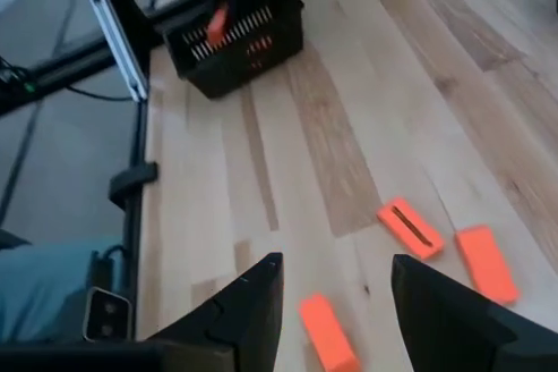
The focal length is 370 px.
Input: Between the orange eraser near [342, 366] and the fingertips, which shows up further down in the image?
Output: the orange eraser near [342, 366]
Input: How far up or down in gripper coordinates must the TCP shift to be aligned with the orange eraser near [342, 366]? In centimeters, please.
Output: 12.6 cm down
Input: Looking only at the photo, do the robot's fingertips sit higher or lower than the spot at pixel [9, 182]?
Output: lower
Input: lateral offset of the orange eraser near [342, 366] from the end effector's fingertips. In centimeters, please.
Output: 1.4 cm right
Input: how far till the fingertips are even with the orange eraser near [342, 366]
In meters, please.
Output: around 0.092 m
